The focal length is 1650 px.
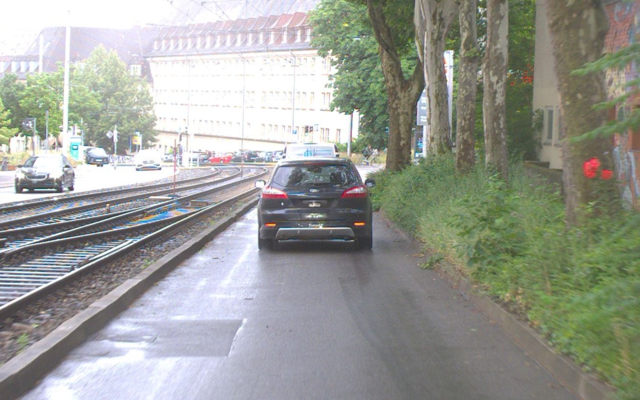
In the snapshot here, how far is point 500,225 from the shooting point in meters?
17.8

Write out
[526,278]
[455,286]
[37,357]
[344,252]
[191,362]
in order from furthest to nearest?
[344,252], [455,286], [526,278], [191,362], [37,357]

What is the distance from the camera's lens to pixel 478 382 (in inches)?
415

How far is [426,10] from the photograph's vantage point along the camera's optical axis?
4692 centimetres

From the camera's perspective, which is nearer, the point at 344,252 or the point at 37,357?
the point at 37,357

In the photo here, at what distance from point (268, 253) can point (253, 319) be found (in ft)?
33.7

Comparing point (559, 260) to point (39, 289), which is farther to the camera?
point (39, 289)

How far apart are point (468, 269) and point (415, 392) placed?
9014mm

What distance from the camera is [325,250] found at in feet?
81.8

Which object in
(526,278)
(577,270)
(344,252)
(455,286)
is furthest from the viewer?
(344,252)

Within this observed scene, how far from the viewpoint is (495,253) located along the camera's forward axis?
17.5 meters

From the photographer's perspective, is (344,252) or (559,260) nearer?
(559,260)

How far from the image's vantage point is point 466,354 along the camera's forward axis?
11886 mm

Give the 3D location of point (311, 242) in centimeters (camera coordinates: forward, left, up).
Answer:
(2707, 14, -70)

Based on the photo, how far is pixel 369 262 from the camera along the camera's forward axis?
2223 centimetres

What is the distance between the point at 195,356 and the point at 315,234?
13981 mm

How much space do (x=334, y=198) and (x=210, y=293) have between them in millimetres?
7971

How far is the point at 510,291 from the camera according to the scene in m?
15.8

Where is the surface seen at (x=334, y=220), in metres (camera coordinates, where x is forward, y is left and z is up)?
(24.77, -0.22, -0.31)

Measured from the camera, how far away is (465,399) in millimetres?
9824

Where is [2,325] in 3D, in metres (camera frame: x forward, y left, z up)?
(14.03, 2.70, -1.06)

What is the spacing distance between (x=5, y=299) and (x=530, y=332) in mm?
6032

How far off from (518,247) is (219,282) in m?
3.60
